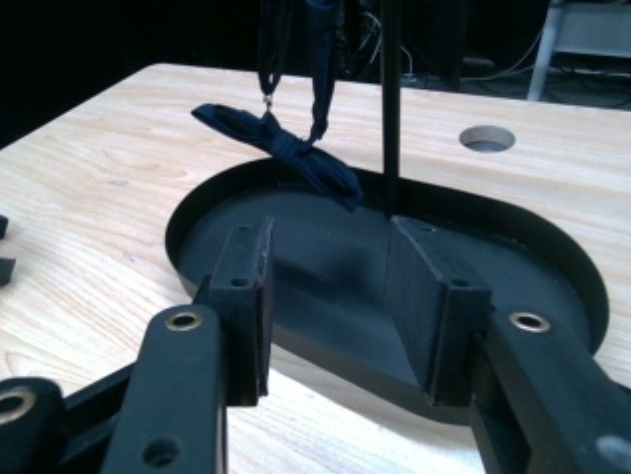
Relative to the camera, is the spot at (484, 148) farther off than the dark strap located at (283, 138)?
Yes.

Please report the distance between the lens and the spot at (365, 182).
About 350 millimeters.

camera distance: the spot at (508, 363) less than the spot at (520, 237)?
Yes.

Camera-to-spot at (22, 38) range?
About 1037 millimeters.

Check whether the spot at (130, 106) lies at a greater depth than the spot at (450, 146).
Yes.

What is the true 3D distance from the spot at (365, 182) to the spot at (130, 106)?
About 401 millimeters.

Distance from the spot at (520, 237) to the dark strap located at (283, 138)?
About 176 millimeters.

